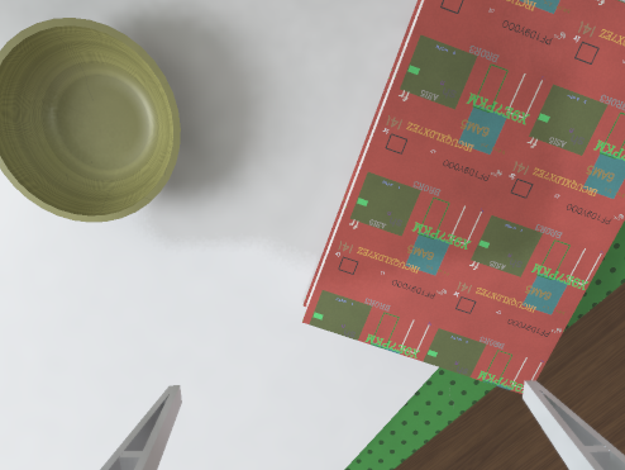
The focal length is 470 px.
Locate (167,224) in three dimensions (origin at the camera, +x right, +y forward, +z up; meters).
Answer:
(-0.071, 0.229, 0.005)

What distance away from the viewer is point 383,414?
0.259m

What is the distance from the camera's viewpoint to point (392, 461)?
0.882 ft

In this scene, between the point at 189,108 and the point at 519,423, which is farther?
the point at 519,423

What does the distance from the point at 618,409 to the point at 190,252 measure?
1.338 meters

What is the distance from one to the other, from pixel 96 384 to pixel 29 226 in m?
0.092

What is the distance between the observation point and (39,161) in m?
0.208

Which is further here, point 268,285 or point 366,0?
point 268,285

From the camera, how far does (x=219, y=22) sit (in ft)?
0.666

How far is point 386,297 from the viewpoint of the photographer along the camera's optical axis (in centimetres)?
21.8

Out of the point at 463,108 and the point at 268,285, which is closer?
the point at 463,108

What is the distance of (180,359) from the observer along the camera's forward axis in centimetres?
25.0

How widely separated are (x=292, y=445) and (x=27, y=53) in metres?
0.233

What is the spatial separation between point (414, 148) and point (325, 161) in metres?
0.043

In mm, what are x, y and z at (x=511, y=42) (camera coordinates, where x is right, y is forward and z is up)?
(80, 187, 77)

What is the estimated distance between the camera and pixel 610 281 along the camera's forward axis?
0.781 ft

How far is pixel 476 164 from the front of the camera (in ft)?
0.659
